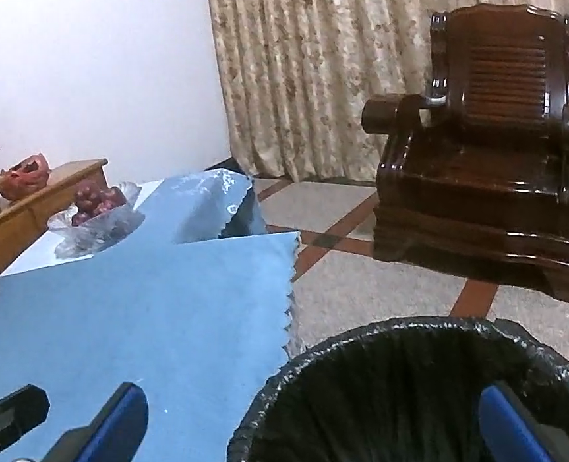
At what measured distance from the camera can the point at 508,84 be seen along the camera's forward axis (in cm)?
147.7

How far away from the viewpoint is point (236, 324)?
545mm

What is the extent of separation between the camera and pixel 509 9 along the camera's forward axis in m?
1.38

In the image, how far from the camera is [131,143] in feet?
7.29

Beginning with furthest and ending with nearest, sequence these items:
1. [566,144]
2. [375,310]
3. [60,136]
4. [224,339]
[60,136] → [375,310] → [566,144] → [224,339]

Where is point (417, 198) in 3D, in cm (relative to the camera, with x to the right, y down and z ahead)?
(46.0, -12.1, 135.2)

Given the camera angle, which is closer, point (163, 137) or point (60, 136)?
point (60, 136)

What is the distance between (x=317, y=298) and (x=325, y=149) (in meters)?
1.31

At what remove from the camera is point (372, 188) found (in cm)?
227.5

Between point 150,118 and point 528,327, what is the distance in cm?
222.2

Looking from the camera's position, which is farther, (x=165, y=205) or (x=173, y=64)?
(x=173, y=64)

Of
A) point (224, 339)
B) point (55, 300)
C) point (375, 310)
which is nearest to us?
point (224, 339)

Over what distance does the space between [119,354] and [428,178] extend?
43.85 inches

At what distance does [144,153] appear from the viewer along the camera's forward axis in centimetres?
230.1

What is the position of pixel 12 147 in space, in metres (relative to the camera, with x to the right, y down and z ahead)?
(-1.330, -0.444, 1.626)

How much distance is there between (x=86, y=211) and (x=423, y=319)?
2.732 ft

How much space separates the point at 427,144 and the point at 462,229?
15.81 inches

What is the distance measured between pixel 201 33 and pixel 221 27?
14.3 cm

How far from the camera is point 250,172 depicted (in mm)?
2877

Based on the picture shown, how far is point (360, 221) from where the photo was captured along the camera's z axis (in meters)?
1.92

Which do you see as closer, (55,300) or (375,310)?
(55,300)

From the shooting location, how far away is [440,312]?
1.20 m

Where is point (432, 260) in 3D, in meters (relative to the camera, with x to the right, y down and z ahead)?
(0.569, 0.107, 1.480)
